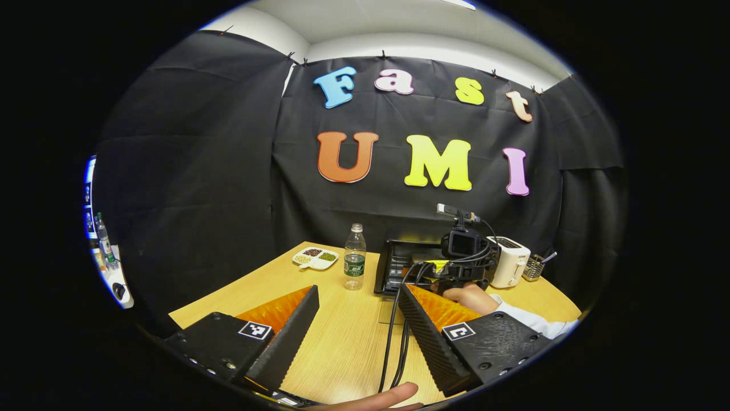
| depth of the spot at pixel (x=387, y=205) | 0.843 m |
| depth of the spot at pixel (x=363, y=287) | 0.488 m |
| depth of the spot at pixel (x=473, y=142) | 0.747 m |
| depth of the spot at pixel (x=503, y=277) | 0.405 m |
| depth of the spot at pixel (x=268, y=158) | 0.775 m |
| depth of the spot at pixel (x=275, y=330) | 0.069 m |
